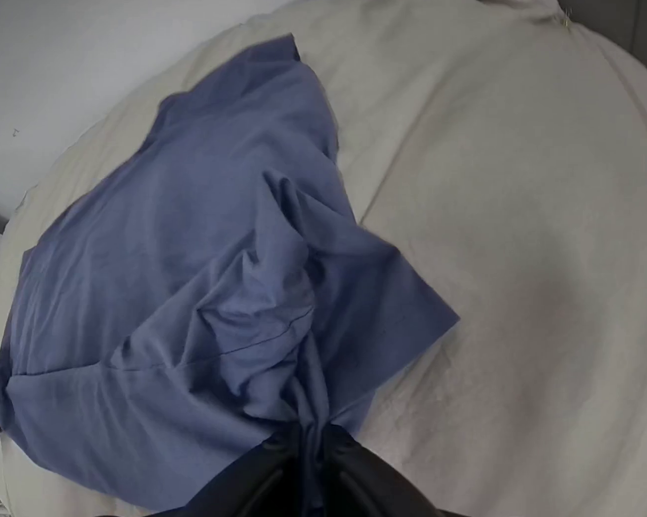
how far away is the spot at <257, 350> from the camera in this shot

5.2 inches

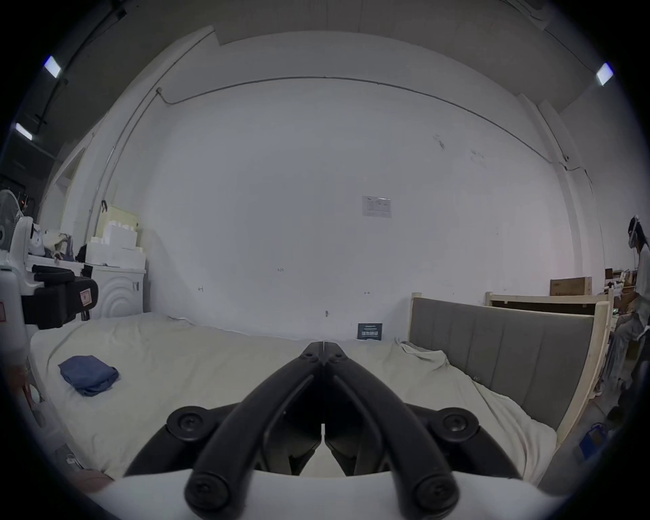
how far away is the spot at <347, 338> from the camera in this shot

49.8 inches

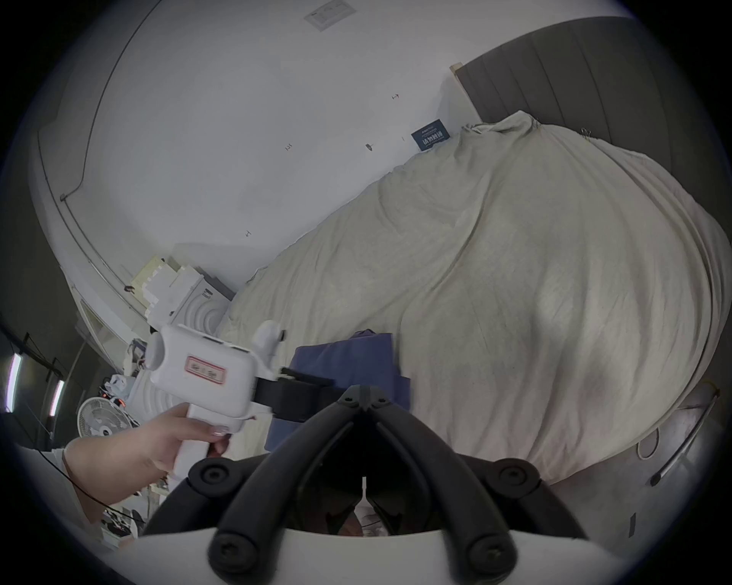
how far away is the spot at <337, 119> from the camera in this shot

34.1 inches

